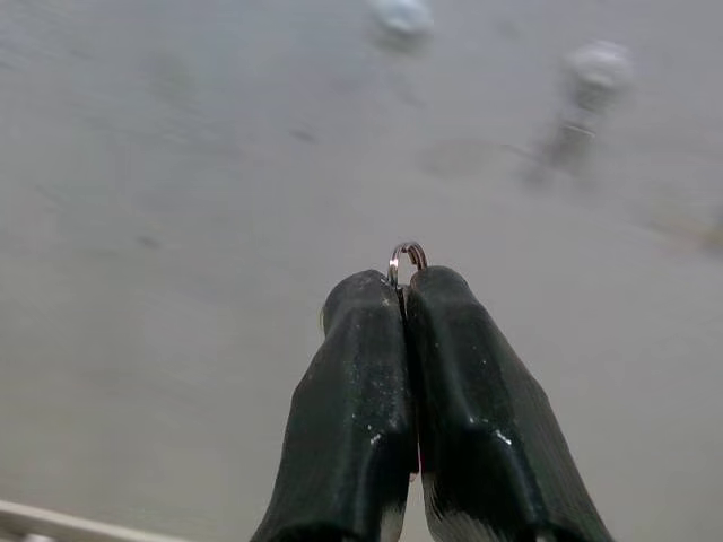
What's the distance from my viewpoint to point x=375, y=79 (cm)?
about 51.7 centimetres
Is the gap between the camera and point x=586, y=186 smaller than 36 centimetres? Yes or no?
no
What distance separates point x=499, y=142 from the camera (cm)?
about 52.2 centimetres
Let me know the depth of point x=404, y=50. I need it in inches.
about 19.8 inches
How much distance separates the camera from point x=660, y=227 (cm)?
about 53.6 centimetres
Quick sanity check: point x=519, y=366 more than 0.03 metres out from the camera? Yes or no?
yes
